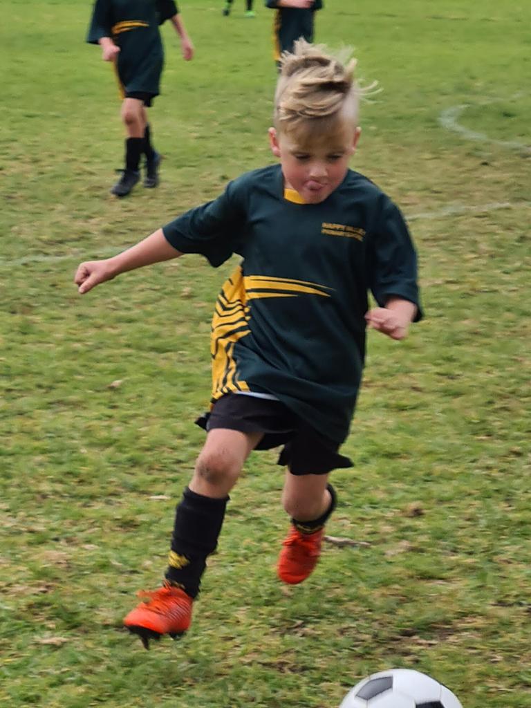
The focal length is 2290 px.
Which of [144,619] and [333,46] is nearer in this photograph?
[144,619]

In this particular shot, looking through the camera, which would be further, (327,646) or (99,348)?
(99,348)

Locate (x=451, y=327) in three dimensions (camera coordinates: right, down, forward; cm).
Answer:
(90, -13, 1106)

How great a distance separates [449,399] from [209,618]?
10.4ft

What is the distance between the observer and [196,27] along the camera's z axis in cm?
3091

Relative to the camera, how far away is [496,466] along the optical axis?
8.48m

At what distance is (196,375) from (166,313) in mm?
1404

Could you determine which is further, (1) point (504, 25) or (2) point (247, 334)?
(1) point (504, 25)

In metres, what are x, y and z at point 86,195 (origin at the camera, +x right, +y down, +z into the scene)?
(-1.20, -1.06, 15.32)

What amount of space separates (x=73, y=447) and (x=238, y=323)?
257cm

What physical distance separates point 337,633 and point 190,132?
41.5 feet

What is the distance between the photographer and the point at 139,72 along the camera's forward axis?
15398 mm

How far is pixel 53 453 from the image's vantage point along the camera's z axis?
8656 millimetres

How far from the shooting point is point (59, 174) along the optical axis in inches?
639

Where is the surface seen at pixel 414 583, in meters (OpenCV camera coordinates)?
(0.45, 0.70, 6.99)

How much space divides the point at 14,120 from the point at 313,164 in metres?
13.7

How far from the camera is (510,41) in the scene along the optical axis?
29.4 metres

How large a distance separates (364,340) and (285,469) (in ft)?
7.02

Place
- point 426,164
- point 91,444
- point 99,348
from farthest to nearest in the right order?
1. point 426,164
2. point 99,348
3. point 91,444

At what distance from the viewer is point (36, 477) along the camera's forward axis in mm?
8281

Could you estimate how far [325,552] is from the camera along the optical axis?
7418mm

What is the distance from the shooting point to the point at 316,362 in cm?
607

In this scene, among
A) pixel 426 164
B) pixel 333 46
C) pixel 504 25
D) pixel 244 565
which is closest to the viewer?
pixel 244 565
